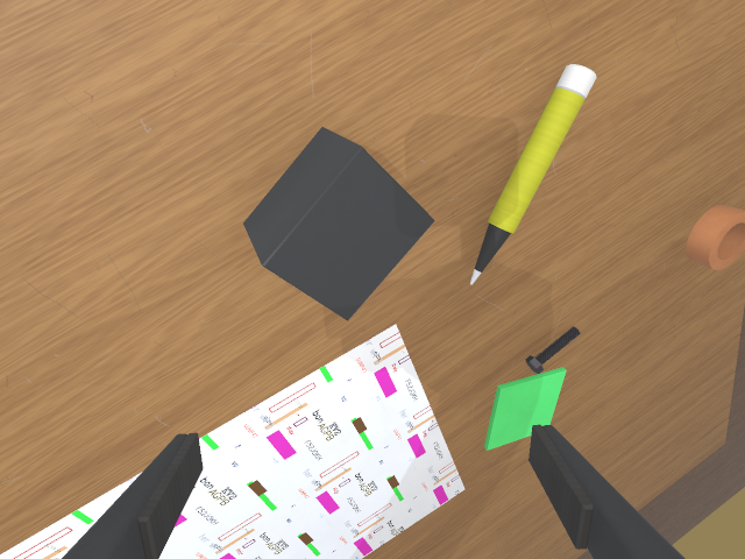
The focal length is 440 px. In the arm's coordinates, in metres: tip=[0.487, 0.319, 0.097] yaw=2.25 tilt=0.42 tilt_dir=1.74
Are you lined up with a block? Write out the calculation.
Block: pixel (335, 224)
Going straight down, the gripper lands at: (260, 236)
Gap right in the image ~ 0.023 m
Gap up in the image ~ 0.021 m
Image right, in the arm's axes = (cos(yaw), sin(yaw)) = (cos(2.25), sin(2.25)) = (-0.628, 0.778)
Image up, in the arm's axes = (-sin(yaw), cos(yaw)) = (-0.778, -0.628)
Move = gap right * image right + gap up * image up = 0.023 * (-0.628, 0.778) + 0.021 * (-0.778, -0.628) = (-0.031, 0.005) m
Goal = tip + move = (0.487, 0.319) + (-0.031, 0.005) = (0.456, 0.324) m
Distance to move = sqrt((-0.031)**2 + 0.005**2) = 0.031 m
Lined up (within 0.02 m)? 0.031 >= 0.02, so no
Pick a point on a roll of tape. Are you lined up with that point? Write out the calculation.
Roll of tape: pixel (711, 235)
Going straight down, the gripper lands at: (260, 236)
Gap right in the image ~ 0.340 m
Gap up in the image ~ -0.051 m
Image right, in the arm's axes = (cos(yaw), sin(yaw)) = (cos(2.25), sin(2.25)) = (-0.628, 0.778)
Image up, in the arm's axes = (-sin(yaw), cos(yaw)) = (-0.778, -0.628)
Move = gap right * image right + gap up * image up = 0.340 * (-0.628, 0.778) + (-0.051) * (-0.778, -0.628) = (-0.174, 0.297) m
Goal = tip + move = (0.487, 0.319) + (-0.174, 0.297) = (0.313, 0.616) m
Distance to move = sqrt((-0.174)**2 + 0.297**2) = 0.344 m
Lined up (within 0.02 m)? 0.344 >= 0.02, so no
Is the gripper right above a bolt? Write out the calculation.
Bolt: pixel (551, 351)
Going straight down, the gripper lands at: (260, 236)
Gap right in the image ~ 0.205 m
Gap up in the image ~ -0.127 m
Image right, in the arm's axes = (cos(yaw), sin(yaw)) = (cos(2.25), sin(2.25)) = (-0.628, 0.778)
Image up, in the arm's axes = (-sin(yaw), cos(yaw)) = (-0.778, -0.628)
Move = gap right * image right + gap up * image up = 0.205 * (-0.628, 0.778) + (-0.127) * (-0.778, -0.628) = (-0.030, 0.239) m
Goal = tip + move = (0.487, 0.319) + (-0.030, 0.239) = (0.457, 0.558) m
Distance to move = sqrt((-0.030)**2 + 0.239**2) = 0.241 m
Lined up (within 0.02 m)? 0.241 >= 0.02, so no
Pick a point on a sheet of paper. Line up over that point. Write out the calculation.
Sheet of paper: pixel (305, 469)
Going straight down, the gripper lands at: (260, 236)
Gap right in the image ~ 0.009 m
Gap up in the image ~ -0.173 m
Image right, in the arm's axes = (cos(yaw), sin(yaw)) = (cos(2.25), sin(2.25)) = (-0.628, 0.778)
Image up, in the arm's axes = (-sin(yaw), cos(yaw)) = (-0.778, -0.628)
Move = gap right * image right + gap up * image up = 0.009 * (-0.628, 0.778) + (-0.173) * (-0.778, -0.628) = (0.129, 0.116) m
Goal = tip + move = (0.487, 0.319) + (0.129, 0.116) = (0.616, 0.435) m
Distance to move = sqrt(0.129**2 + 0.116**2) = 0.173 m
Lined up already (within 0.02 m)? 0.173 >= 0.02, so no
